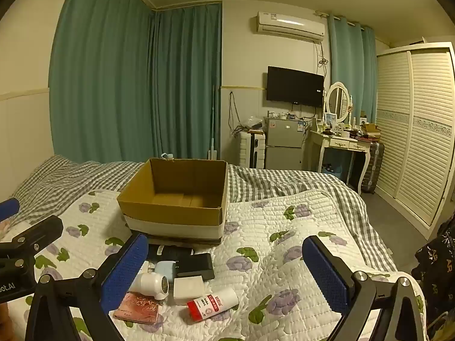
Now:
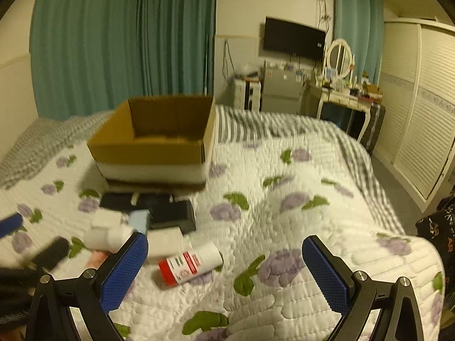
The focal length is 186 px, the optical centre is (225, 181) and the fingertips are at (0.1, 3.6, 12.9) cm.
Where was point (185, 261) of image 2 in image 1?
[209, 301]
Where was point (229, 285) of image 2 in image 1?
[245, 318]
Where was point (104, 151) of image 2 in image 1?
[132, 208]
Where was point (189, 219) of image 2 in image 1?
[209, 270]
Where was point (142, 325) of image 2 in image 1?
out of view
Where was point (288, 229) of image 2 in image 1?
[289, 276]
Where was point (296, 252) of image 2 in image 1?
[294, 291]
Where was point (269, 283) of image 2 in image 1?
[275, 313]
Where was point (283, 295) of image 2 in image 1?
[285, 319]
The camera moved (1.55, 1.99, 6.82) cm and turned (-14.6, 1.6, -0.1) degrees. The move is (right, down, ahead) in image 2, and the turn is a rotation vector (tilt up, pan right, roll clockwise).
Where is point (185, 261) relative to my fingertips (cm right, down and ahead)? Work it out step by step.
In image 1: (209, 301)
Lens distortion: significant, but it mostly cancels in the depth
Corrected for the turn = (209, 301) rotated by (14.6, -1.6, 0.1) degrees = (206, 242)
Shift in x = 206 − 185 = 21 px
Pixels from centre = 206 − 225 = -19 px
Depth = (focal length × move right − pixels from centre × move ahead) / shift = (186 × 1.55 − (-19) × 6.82) / 21 = (288.3 − (-129.58)) / 21 = 417.88 / 21 = 19.9 cm
Right of the camera ≈ -4.7 cm
Down from the camera ≈ 9.3 cm
From the fingertips = (right, down, depth) − fingertips = (-4.7, 9.3, 19.9) − (0.1, 3.6, 12.9) = (-4.8, 5.7, 7.0) cm
Between the fingers? no
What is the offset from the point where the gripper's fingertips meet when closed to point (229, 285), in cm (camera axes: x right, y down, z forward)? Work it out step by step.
In image 1: (245, 318)
Lens distortion: too large to triangulate
Depth ≈ 17.4 cm
Right of the camera ≈ 0.4 cm
Down from the camera ≈ 11.0 cm
From the fingertips = (right, down, depth) − fingertips = (0.4, 11.0, 17.4) − (0.1, 3.6, 12.9) = (0.3, 7.4, 4.5) cm
Between the fingers? no
